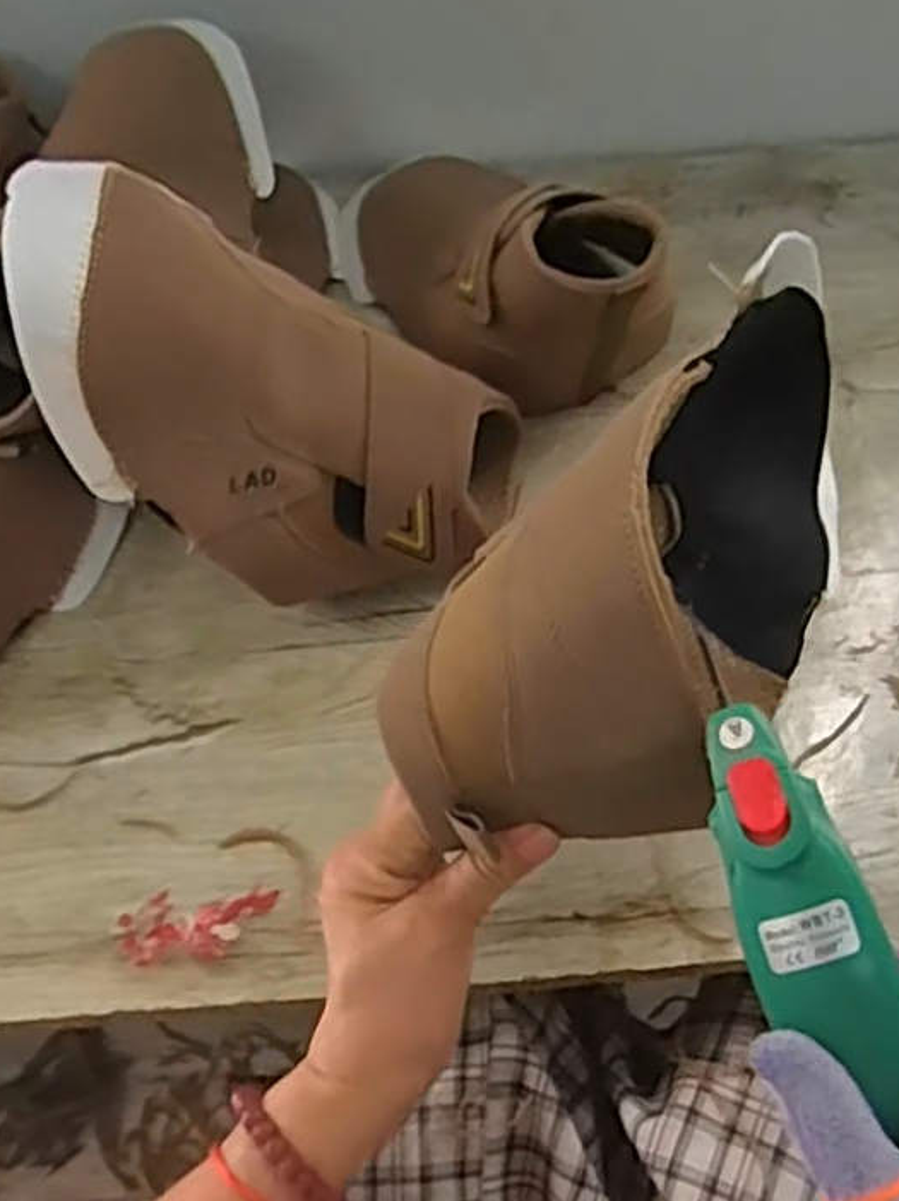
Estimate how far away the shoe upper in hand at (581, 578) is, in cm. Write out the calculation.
Endpoints: (827, 332), (398, 785)
Actual span ≈ 23.5 cm
Span in the image = √((827 - 398)² + (785 - 332)²) = 624 px
Focal length ≈ 1100 px
Depth = focal length × actual span / span in the image = 1100 × 23.5 / 624 = 41.4 cm
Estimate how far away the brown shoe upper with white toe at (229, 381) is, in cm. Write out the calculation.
Endpoints: (4, 222), (499, 528)
Actual span ≈ 27.7 cm
Span in the image = √((499 - 4)² + (528 - 222)²) = 582 px
Depth = focal length × actual span / span in the image = 1100 × 27.7 / 582 = 52.4 cm
